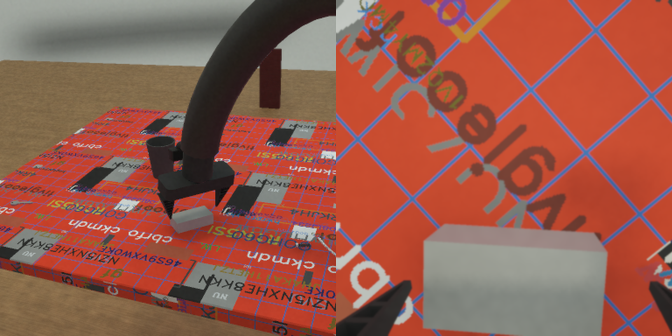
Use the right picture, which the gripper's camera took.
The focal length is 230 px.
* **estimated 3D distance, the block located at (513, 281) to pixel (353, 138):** 11 cm
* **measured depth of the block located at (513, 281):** 10 cm
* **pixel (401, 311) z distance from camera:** 13 cm
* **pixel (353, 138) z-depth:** 13 cm
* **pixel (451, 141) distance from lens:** 12 cm
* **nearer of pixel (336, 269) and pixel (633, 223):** Pixel (633, 223)
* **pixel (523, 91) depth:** 11 cm
